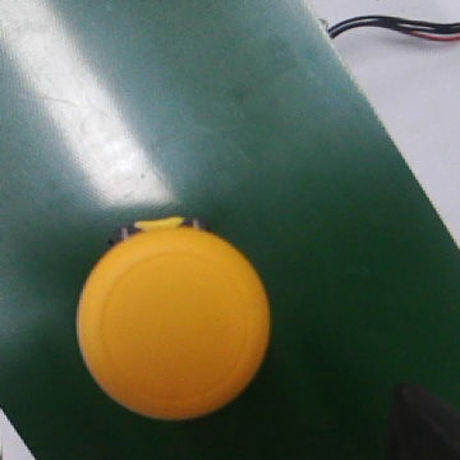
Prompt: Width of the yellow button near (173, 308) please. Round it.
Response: I'd say 4 centimeters.

